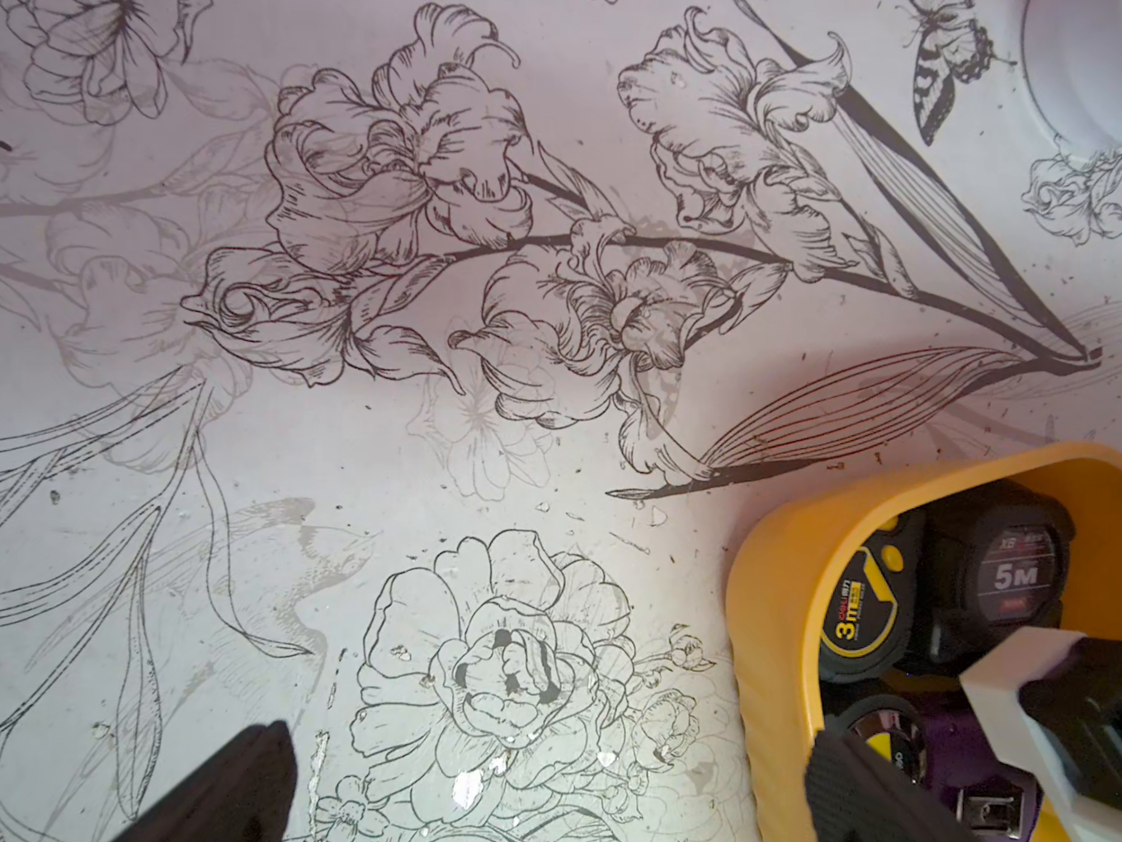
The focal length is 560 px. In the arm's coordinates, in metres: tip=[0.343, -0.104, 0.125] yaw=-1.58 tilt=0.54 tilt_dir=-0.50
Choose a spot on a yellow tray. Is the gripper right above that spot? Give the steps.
Yellow tray: at (1121, 591)
Where the gripper would land: (473, 592)
Offset right in the image ≈ 0.246 m
Offset up in the image ≈ -0.003 m
Image right, in the arm's axes = (cos(yaw), sin(yaw)) = (cos(-1.58), sin(-1.58)) = (-0.009, -1.000)
Image up, in the arm's axes = (-sin(yaw), cos(yaw)) = (1.000, -0.009)
Move = offset right × image right + offset up × image up = 0.246 × (-0.009, -1.000) + (-0.003) × (1.000, -0.009) = (-0.005, -0.246) m
Goal = tip + move = (0.343, -0.104) + (-0.005, -0.246) = (0.338, -0.350) m
Distance to move = √((-0.005)² + (-0.246)²) = 0.246 m
Lined up (within 0.02 m)? 0.246 ≥ 0.02, so no
